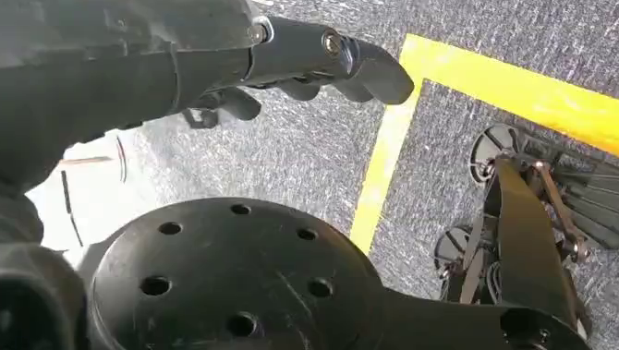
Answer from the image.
Estimate depth: point column 589, row 193. [mm] Just the number.
Answer: 507
Work out whether point column 103, row 175 or point column 297, row 129 is the more distant one.
Answer: point column 103, row 175
In terms of distance to the camera, which is greater: point column 531, row 128 or point column 350, row 183?
Answer: point column 350, row 183
Depth estimate for point column 529, row 175, please. [mm] Just the number.
Answer: 507
What is the distance between the camera and point column 436, row 42? [mm] Just the number.
Answer: 687
